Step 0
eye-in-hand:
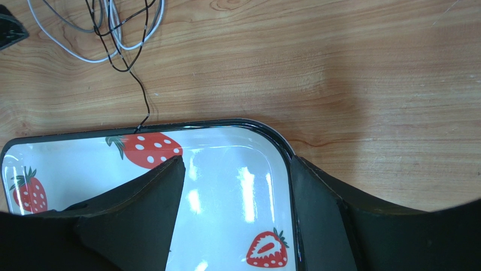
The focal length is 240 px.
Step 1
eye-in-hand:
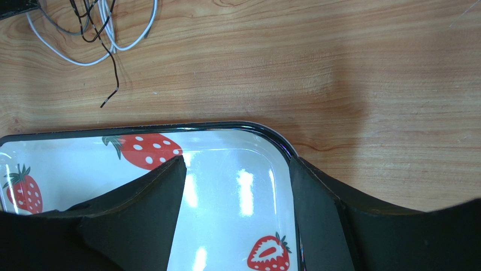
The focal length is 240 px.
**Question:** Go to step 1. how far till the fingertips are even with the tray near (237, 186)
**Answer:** 7 millimeters.

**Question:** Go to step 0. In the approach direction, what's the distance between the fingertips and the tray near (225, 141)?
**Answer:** 33 millimeters.

